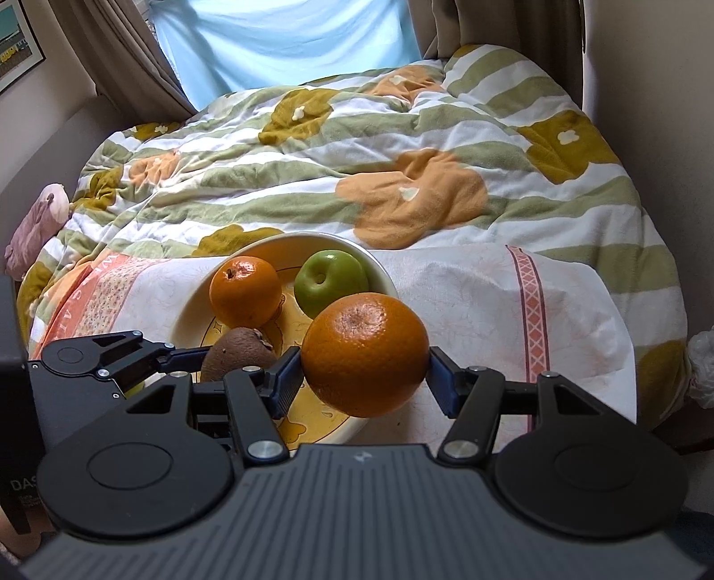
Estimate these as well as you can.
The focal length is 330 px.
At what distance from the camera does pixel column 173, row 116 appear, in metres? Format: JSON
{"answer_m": 1.318}

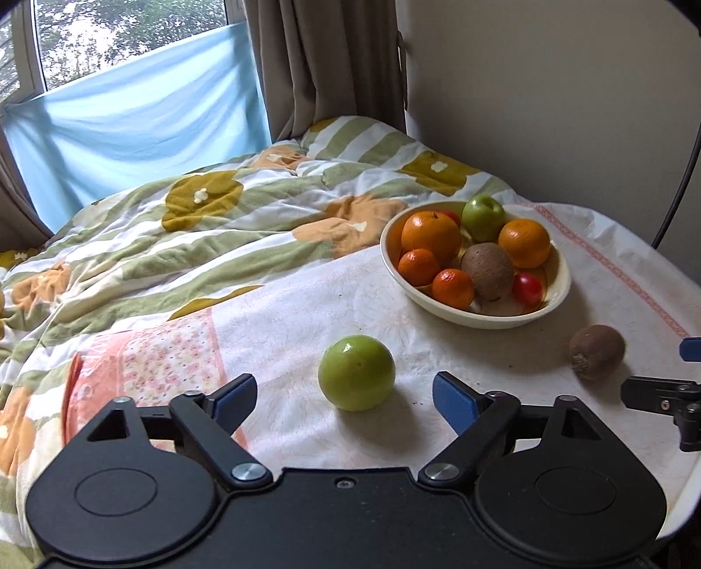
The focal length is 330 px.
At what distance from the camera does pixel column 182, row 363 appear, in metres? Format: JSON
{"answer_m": 0.272}

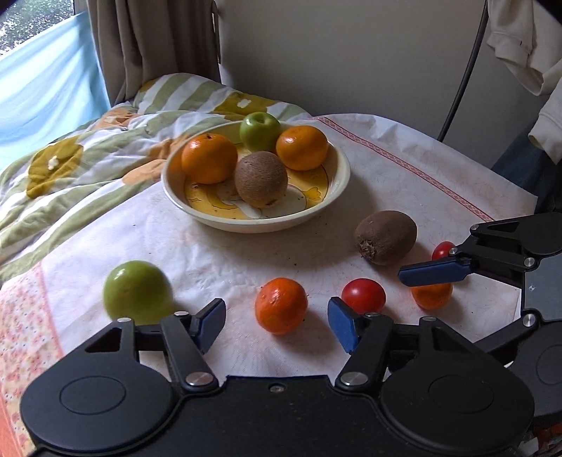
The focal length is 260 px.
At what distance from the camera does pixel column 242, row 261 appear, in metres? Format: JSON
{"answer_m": 0.223}

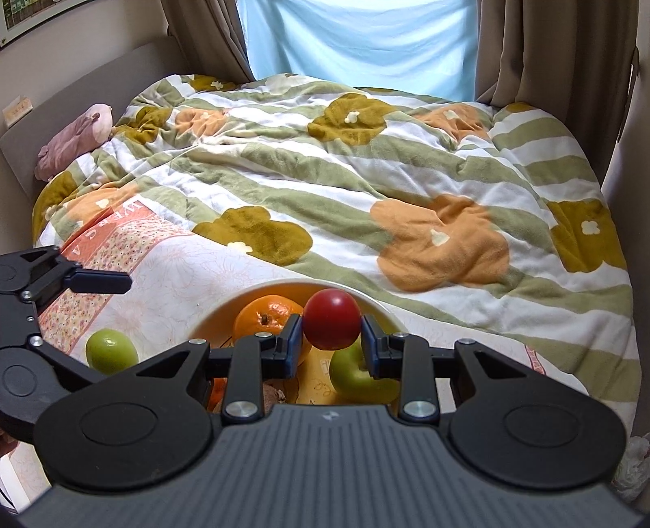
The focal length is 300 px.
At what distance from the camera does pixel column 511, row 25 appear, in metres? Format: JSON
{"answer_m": 0.588}

